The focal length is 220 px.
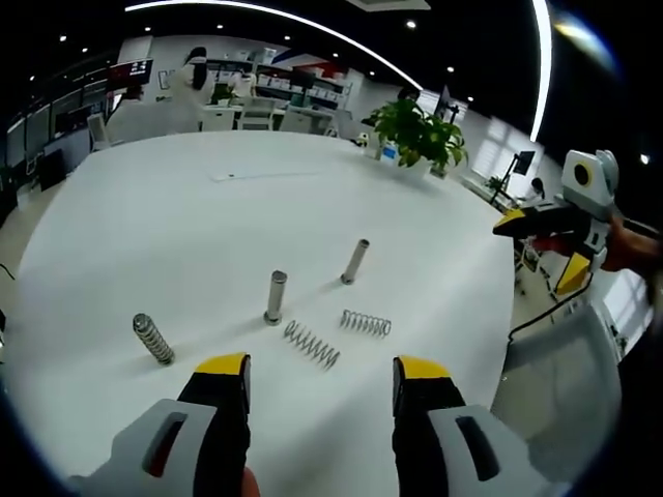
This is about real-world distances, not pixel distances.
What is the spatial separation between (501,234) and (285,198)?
1.149 ft

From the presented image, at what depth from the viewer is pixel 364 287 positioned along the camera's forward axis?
0.865 feet

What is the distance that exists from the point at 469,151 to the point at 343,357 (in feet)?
19.383

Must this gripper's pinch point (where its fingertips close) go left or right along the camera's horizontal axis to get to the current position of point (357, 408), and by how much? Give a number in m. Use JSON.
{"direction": "right", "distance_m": 0.022}

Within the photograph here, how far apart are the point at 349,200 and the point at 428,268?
0.224m

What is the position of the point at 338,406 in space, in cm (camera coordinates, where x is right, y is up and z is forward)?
(0.9, -11.8, 14.6)

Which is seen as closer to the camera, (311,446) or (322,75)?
(311,446)

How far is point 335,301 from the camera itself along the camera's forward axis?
23.3cm

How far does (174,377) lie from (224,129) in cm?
296.1

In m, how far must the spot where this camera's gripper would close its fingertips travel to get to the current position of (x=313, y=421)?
0.068

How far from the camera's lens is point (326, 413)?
13.9 centimetres

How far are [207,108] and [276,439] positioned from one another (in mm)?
3248

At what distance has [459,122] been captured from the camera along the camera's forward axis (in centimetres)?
403.2

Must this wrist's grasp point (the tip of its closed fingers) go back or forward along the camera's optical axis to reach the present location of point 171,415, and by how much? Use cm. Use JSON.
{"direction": "back", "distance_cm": 7.1}

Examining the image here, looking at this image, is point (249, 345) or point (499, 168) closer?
point (249, 345)

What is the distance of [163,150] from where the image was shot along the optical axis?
48.3 cm

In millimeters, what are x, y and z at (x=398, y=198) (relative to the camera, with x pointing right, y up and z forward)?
(204, 170, 583)

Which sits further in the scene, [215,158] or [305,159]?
[305,159]

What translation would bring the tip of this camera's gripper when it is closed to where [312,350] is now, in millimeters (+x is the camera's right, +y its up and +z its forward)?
(-16, -23, 65)

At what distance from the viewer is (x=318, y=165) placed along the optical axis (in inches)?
24.68

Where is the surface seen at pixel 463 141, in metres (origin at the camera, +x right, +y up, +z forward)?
(0.510, 0.434, 0.611)

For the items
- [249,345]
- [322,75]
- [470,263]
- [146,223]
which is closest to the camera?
[249,345]

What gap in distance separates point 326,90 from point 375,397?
6893 mm

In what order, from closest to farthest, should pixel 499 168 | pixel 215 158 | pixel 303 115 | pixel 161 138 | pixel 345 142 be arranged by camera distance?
pixel 215 158 → pixel 161 138 → pixel 345 142 → pixel 303 115 → pixel 499 168

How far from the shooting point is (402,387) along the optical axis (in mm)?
75

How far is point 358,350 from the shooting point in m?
0.193

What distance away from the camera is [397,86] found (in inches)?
189.52
